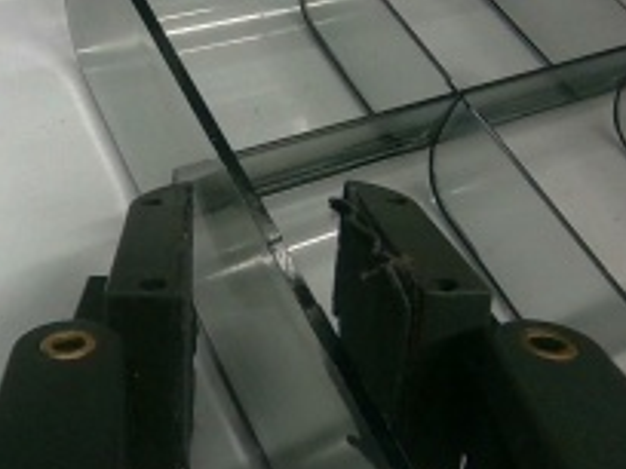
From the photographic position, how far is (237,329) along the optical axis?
0.104 meters

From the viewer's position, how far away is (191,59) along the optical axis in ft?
0.511

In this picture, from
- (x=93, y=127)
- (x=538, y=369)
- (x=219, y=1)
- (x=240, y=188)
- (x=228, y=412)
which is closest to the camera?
(x=538, y=369)

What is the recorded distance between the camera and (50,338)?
0.207ft

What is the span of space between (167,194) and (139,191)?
0.144 feet

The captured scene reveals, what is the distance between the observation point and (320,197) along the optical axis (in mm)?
144

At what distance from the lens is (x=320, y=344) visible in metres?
0.072

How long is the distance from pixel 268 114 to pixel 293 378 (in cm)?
8.1

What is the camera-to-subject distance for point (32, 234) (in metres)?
0.122

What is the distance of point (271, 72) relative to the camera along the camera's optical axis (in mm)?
160

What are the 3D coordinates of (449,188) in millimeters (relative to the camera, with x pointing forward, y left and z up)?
(149, -28, 10)

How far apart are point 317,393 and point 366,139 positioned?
0.065m

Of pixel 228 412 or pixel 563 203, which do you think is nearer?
pixel 228 412

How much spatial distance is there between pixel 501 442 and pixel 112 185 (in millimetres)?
95

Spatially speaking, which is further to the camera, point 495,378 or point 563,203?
point 563,203

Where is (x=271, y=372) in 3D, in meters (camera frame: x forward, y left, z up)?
(0.093, 0.006, -0.019)

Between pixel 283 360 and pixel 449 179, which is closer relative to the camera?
pixel 283 360

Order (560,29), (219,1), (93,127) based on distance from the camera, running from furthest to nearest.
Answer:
1. (560,29)
2. (219,1)
3. (93,127)

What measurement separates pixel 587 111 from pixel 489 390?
13.4 cm

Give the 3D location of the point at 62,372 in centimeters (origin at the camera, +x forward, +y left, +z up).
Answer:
(5.9, 2.3, -1.3)

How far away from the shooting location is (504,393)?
2.49 inches

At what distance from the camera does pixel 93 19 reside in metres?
0.123

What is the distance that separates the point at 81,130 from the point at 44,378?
9.1cm
